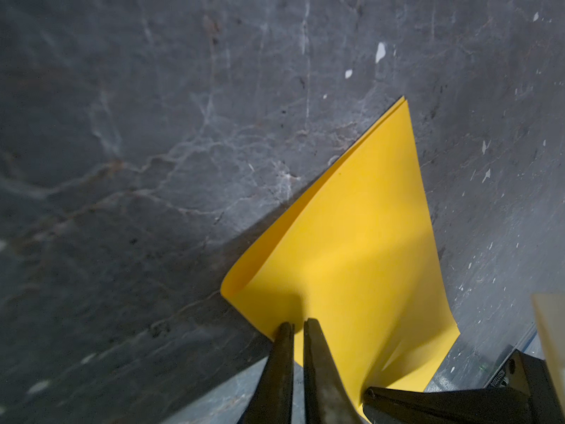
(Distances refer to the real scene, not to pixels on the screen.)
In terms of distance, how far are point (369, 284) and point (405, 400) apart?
71mm

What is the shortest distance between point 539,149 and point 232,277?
280mm

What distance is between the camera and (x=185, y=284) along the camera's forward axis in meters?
0.071

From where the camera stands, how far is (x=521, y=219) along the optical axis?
223 mm

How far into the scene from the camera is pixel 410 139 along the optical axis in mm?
100

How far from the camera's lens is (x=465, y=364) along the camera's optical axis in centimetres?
26.3

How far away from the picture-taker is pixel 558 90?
0.178 m

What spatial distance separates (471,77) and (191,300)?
156mm

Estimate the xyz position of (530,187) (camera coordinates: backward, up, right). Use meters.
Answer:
(-0.210, 0.022, 0.239)

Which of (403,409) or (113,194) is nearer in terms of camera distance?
(113,194)

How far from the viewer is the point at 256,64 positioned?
0.062 meters

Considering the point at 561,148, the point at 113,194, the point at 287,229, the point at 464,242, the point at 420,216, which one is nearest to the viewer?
the point at 113,194

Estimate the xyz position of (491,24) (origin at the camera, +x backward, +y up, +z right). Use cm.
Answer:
(-10.6, 8.7, 10.4)

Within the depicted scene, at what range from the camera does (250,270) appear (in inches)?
3.12

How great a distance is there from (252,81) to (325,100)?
25 mm

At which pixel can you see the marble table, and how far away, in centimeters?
(107,147), 5.3 centimeters

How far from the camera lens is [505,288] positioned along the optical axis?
0.265 metres

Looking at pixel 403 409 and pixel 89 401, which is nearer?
pixel 89 401
